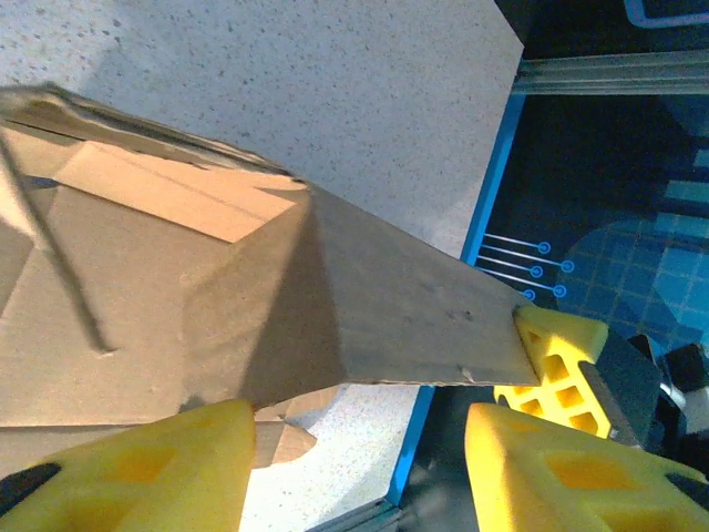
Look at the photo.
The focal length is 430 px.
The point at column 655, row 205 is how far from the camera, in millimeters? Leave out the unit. 549
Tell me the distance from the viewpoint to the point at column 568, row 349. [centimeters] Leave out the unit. 17.2
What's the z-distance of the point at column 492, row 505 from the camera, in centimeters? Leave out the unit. 7.7
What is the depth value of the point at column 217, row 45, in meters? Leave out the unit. 0.306
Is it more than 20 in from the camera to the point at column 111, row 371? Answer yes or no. no
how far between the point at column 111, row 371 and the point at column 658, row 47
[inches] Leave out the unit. 27.2
